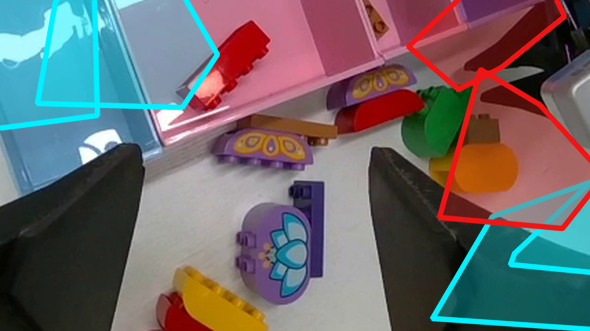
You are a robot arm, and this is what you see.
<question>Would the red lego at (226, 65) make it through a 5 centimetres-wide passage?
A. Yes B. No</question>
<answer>A.</answer>
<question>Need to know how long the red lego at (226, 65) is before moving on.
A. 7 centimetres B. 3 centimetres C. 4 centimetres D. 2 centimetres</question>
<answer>A.</answer>
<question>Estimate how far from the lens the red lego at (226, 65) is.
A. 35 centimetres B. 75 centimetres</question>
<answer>A.</answer>
